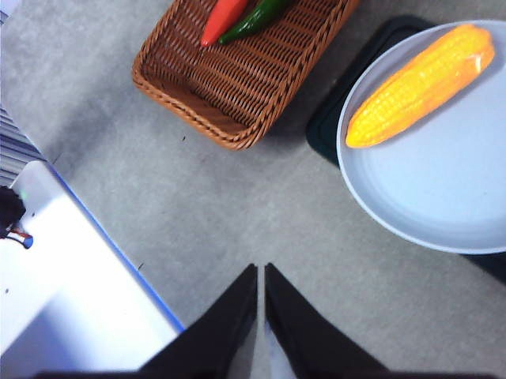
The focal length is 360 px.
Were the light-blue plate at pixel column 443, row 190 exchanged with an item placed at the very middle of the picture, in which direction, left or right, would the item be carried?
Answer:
right
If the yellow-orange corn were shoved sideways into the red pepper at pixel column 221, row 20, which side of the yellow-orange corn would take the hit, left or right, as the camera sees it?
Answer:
left
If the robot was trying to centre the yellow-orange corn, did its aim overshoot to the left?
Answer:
yes
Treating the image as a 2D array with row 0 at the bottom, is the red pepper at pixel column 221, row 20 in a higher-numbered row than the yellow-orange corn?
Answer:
yes
